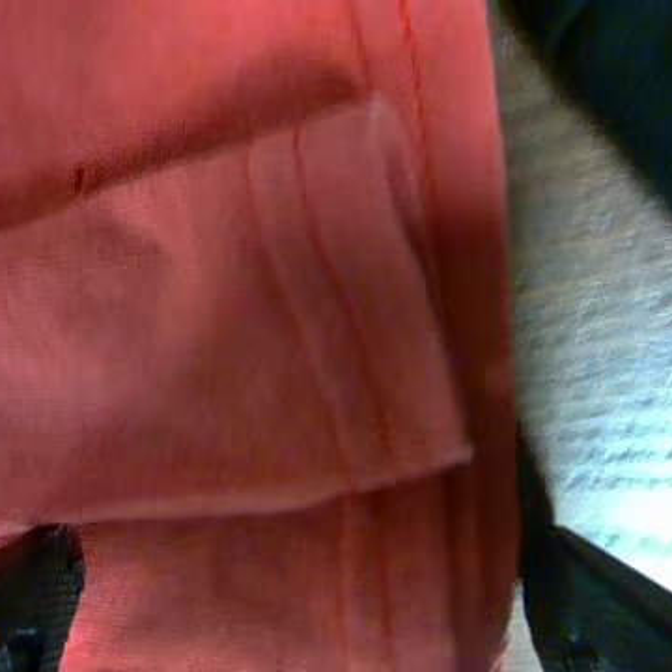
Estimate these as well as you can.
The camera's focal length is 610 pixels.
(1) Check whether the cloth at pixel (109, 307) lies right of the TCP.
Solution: No.
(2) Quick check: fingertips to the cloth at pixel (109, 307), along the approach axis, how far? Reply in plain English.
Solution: Depth-wise, along the approach, the cloth at pixel (109, 307) lies in front of the fingers by 1.4 centimeters.
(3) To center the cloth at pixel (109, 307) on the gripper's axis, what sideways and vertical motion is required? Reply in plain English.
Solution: The sideways and vertical offset from the gripper's axis to the cloth at pixel (109, 307) is 2.9 centimeters left and 3.6 centimeters up.
